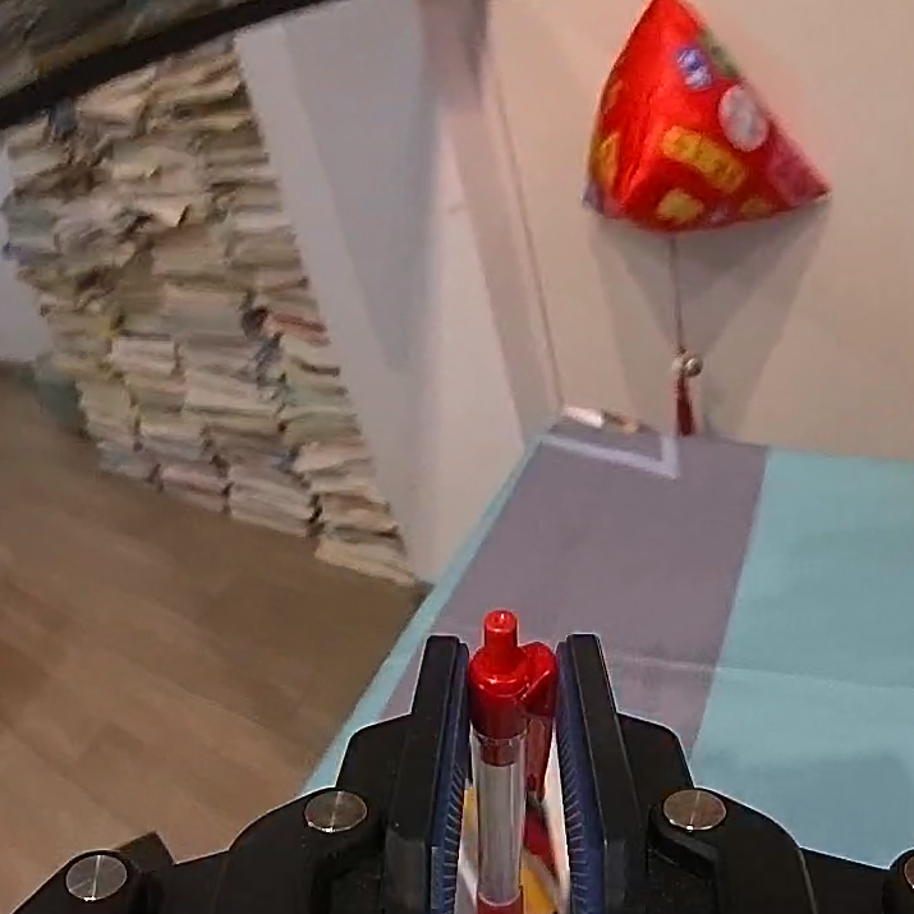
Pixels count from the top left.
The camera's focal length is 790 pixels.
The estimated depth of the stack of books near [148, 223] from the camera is 42.1 inches.
